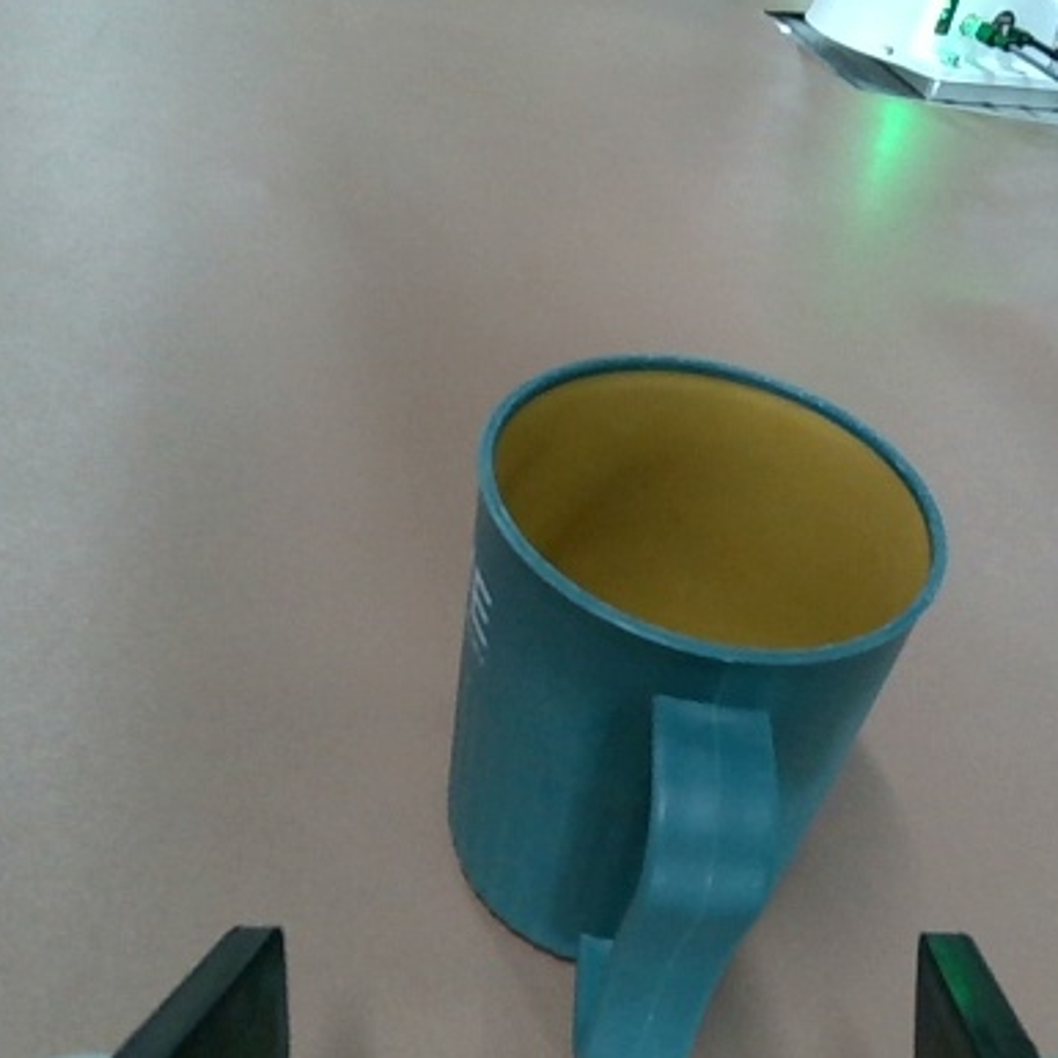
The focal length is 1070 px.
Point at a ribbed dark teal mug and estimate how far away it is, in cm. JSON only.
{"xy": [710, 561], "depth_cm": 23.0}
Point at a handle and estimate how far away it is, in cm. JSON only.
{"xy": [644, 990], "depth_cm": 16.5}
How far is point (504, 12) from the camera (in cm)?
72.7
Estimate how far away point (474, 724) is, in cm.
19.3
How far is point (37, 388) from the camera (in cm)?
30.9
